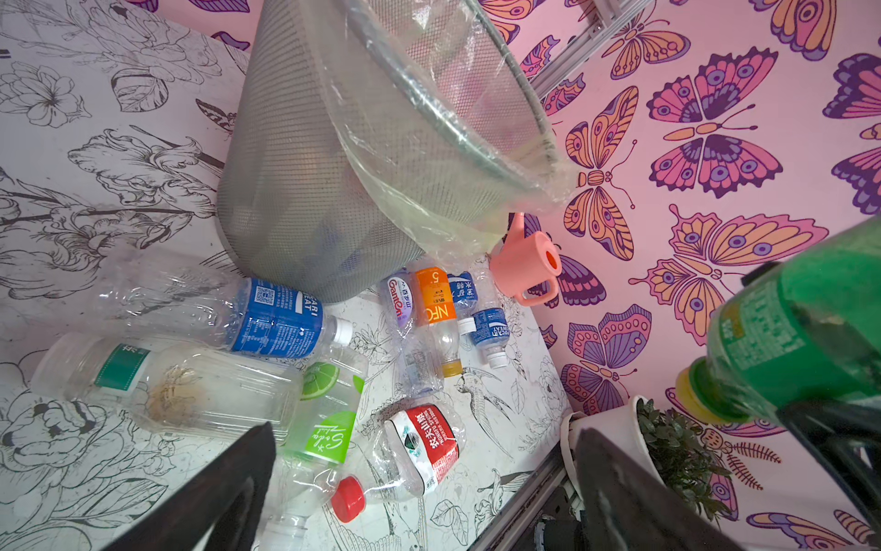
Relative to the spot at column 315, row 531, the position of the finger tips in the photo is higher.
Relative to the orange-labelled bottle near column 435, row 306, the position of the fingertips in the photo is lower.
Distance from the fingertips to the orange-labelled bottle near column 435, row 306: 0.354 m.
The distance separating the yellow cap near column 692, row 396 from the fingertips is 0.179 m.
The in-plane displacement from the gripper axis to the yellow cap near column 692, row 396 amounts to 0.156 m to the right and 0.055 m down.
